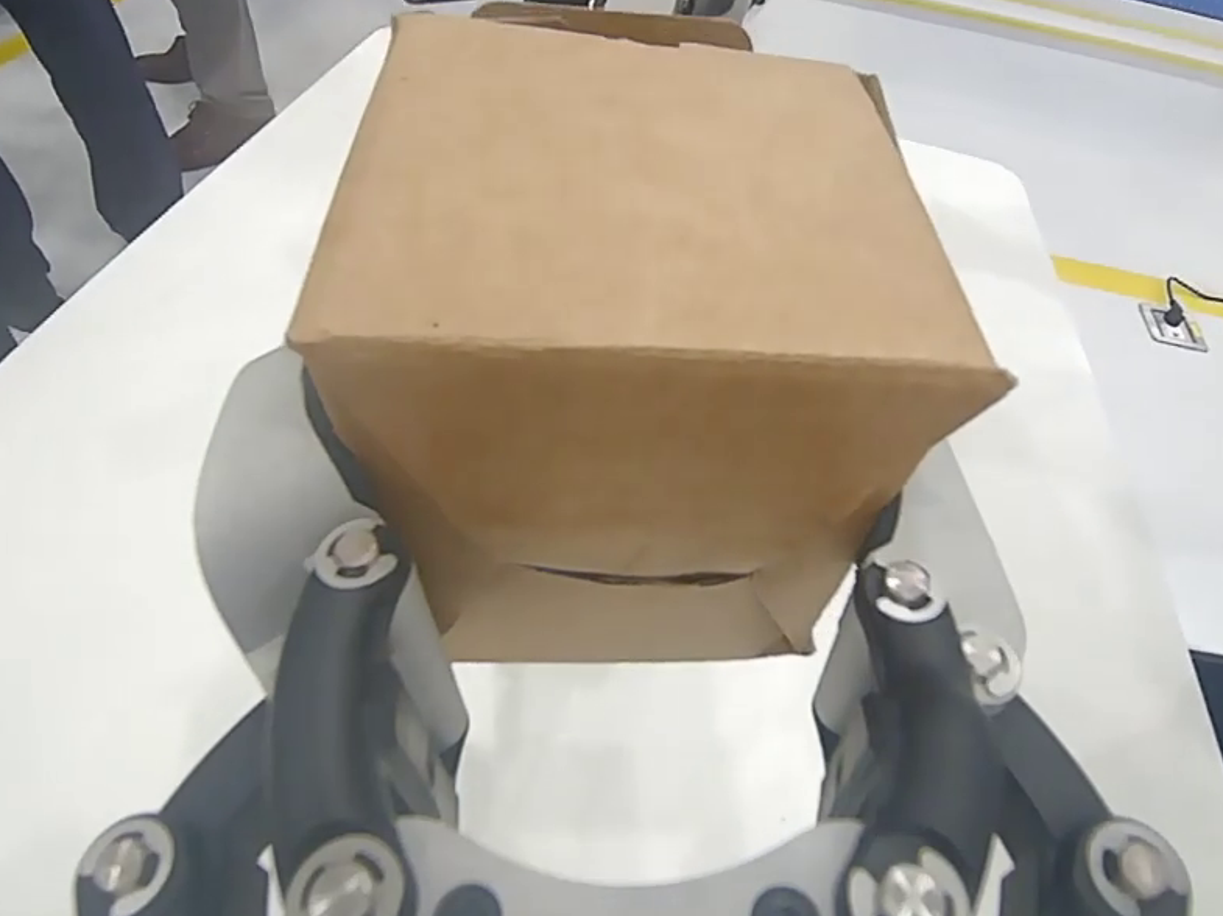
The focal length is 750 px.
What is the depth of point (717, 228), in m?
0.09
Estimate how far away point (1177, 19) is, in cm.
269.5
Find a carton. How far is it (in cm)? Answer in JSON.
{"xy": [636, 262], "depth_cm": 8.5}
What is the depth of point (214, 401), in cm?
36.3
